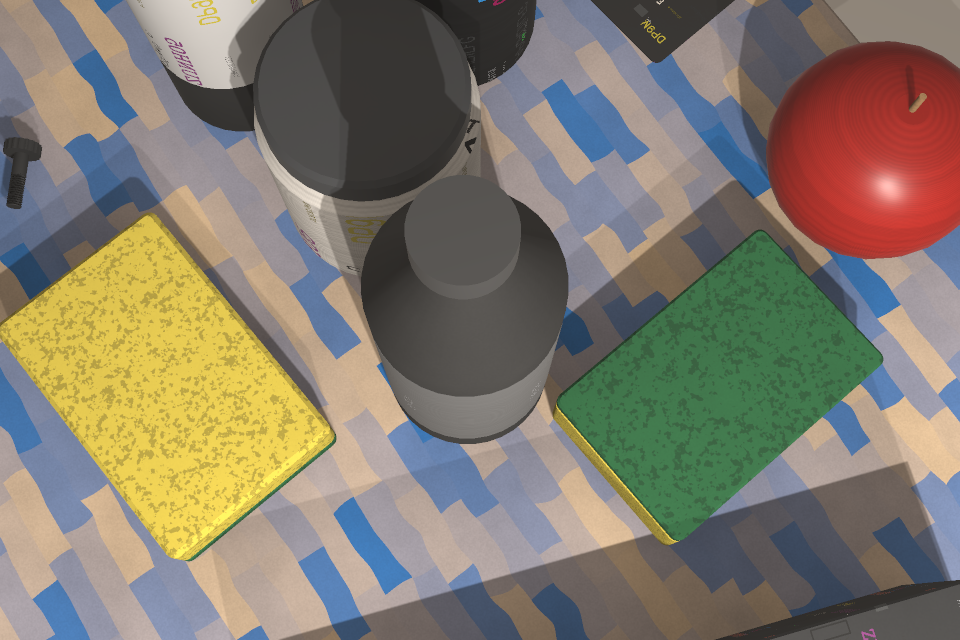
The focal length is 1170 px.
Question: Along the viewing direction, how far away is the bottle seen at column 465, row 308?
a) 0.103 m
b) 0.317 m
c) 0.059 m
d) 0.181 m
Answer: b

Question: Point column 303, row 127 from the bottle seen at column 465, row 308, distance?
a) 0.155 m
b) 0.100 m
Answer: b

Question: How far away does the sponge seen at column 166, row 387 sit from the point where this was shot?
a) 0.432 m
b) 0.094 m
c) 0.201 m
Answer: a

Question: please estimate depth for the bolt seen at column 19, row 166
a) 0.222 m
b) 0.050 m
c) 0.105 m
d) 0.469 m
Answer: d

Question: Give me the range from the camera to point column 257, row 353.
a) 0.435 m
b) 0.216 m
Answer: a

Question: What's the depth of point column 630, row 451 in this frame?
a) 0.419 m
b) 0.262 m
c) 0.164 m
d) 0.103 m
Answer: a

Question: Relative to the camera, is point column 902, row 2 nearer than point column 686, row 487?
a) No
b) Yes
Answer: a

Question: What's the length of the vector from the sponge seen at column 166, row 387 to the bolt seen at column 19, row 166?
a) 0.058 m
b) 0.116 m
Answer: b

